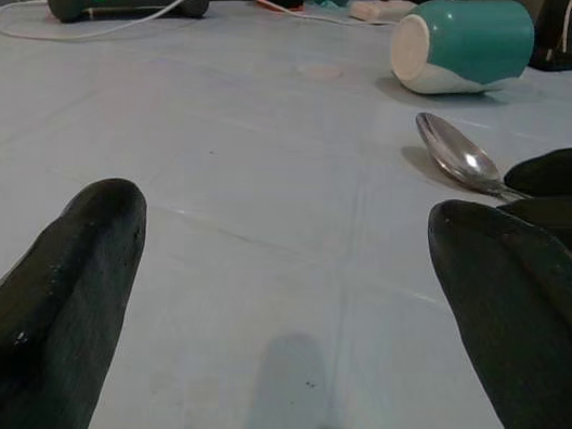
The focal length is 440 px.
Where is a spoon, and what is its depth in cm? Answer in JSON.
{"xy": [454, 153], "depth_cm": 26.0}
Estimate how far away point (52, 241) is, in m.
0.071
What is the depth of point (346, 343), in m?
0.167
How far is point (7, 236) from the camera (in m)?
0.206
